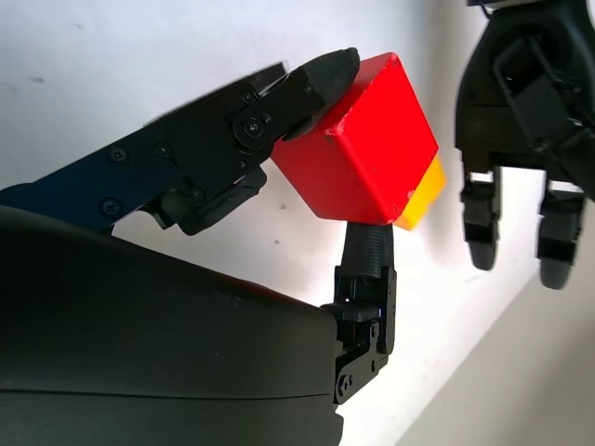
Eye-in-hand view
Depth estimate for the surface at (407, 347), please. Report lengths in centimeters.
49.1 centimetres.
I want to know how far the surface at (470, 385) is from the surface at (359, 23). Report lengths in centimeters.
77.3 centimetres.
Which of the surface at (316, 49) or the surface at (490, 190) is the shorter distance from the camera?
The surface at (316, 49).
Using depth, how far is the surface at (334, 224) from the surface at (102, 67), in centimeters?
19.1 centimetres.
